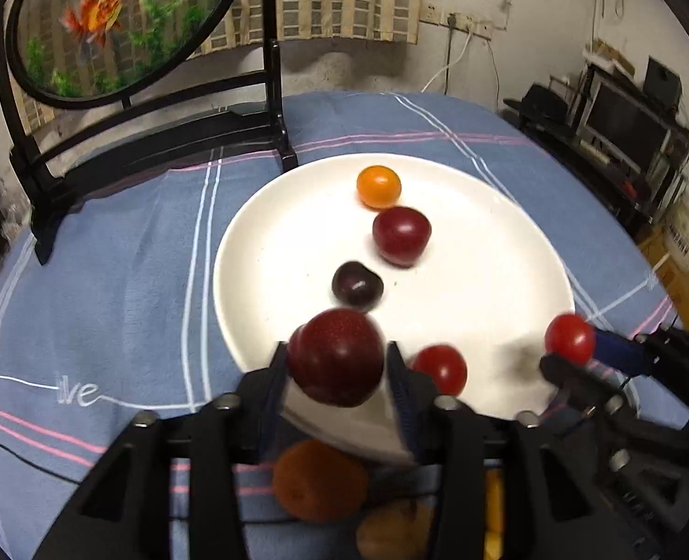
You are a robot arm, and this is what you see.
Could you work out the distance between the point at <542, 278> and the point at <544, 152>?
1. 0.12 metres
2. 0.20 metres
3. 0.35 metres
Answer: 3
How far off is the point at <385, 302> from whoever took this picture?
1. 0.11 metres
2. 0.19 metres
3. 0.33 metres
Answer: 2
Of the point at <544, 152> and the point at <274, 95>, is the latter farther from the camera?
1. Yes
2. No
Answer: 2
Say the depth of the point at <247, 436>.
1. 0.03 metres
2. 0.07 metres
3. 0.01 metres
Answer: 2
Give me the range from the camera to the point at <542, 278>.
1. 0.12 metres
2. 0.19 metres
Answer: 2
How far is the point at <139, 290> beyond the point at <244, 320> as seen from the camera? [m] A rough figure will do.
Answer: 0.03 metres
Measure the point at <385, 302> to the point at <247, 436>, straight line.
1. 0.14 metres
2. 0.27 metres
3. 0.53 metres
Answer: 1
